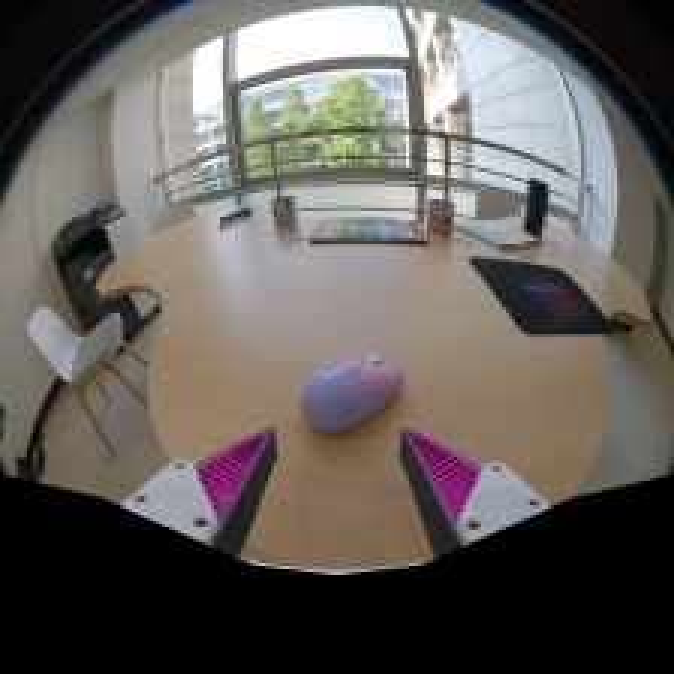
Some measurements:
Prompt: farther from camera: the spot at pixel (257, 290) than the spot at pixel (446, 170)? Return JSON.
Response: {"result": false}

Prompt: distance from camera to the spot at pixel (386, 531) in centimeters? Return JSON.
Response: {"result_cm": 15.1}

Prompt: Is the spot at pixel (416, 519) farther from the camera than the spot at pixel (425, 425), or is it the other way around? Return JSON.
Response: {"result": "spot at pixel (425, 425)"}

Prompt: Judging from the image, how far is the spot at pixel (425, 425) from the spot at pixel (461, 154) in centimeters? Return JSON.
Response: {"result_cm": 203.2}

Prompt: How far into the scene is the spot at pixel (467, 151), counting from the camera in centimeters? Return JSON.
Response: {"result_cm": 138.6}

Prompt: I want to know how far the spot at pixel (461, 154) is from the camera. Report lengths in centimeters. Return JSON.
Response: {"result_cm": 141.8}

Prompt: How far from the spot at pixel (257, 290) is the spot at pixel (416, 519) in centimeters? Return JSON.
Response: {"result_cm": 39.9}

